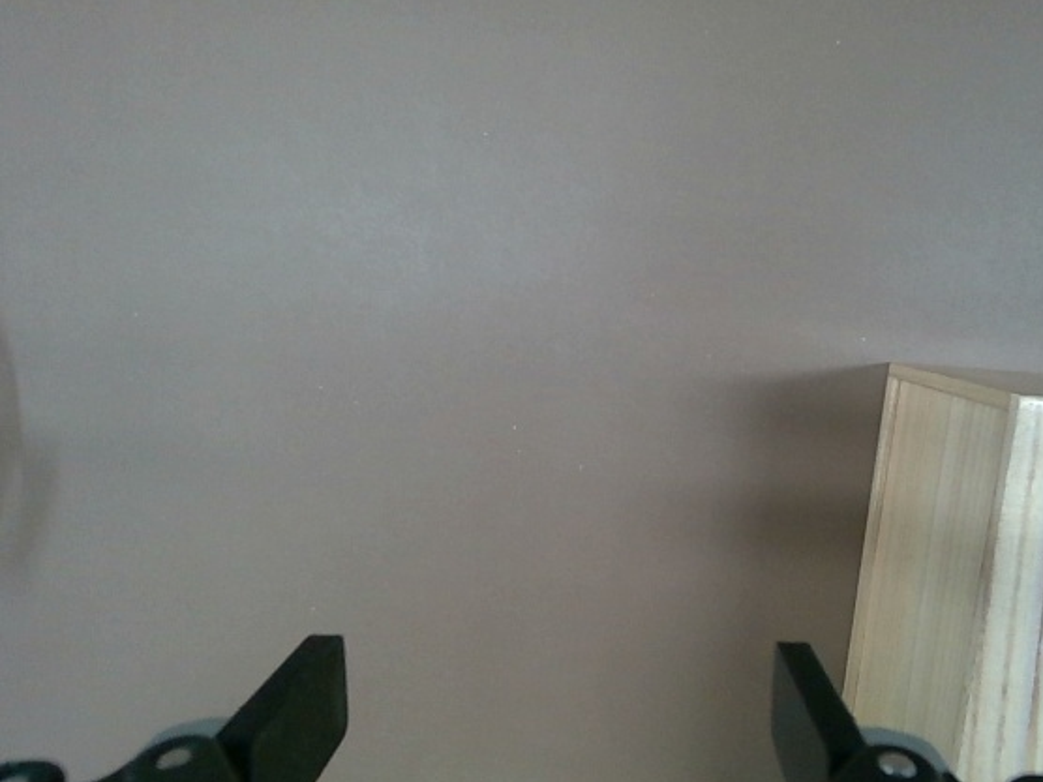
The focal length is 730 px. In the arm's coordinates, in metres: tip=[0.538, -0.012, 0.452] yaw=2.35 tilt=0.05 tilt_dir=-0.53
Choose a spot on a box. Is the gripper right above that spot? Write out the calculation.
Box: at (1012, 589)
Going straight down, the gripper lands at: (622, 427)
Gap right in the image ~ 0.225 m
Gap up in the image ~ -0.068 m
Image right, in the arm's axes = (cos(yaw), sin(yaw)) = (cos(2.35), sin(2.35)) = (-0.703, 0.711)
Image up, in the arm's axes = (-sin(yaw), cos(yaw)) = (-0.711, -0.703)
Move = gap right * image right + gap up * image up = 0.225 * (-0.703, 0.711) + (-0.068) * (-0.711, -0.703) = (-0.110, 0.208) m
New position = tip + move = (0.538, -0.012) + (-0.110, 0.208) = (0.428, 0.196) m
Length of the move = sqrt((-0.110)**2 + 0.208**2) = 0.235 m
Lined up (within 0.02 m)? 0.235 >= 0.02, so no
